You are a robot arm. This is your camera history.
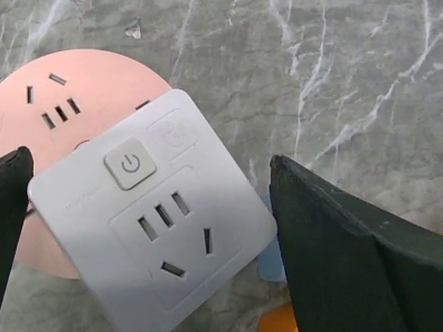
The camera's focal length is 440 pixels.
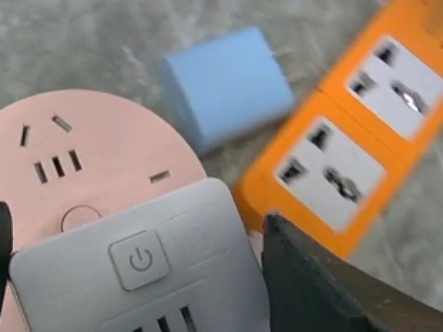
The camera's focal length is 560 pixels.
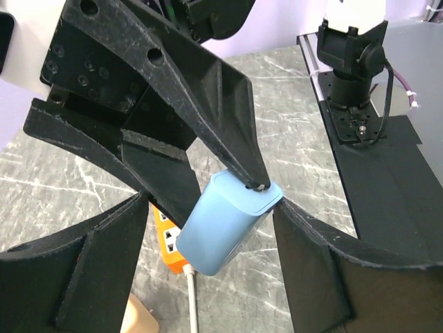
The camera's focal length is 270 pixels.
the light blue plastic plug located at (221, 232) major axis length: 45 mm
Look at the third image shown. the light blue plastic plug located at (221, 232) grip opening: 26 mm
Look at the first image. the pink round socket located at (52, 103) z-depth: 189 mm
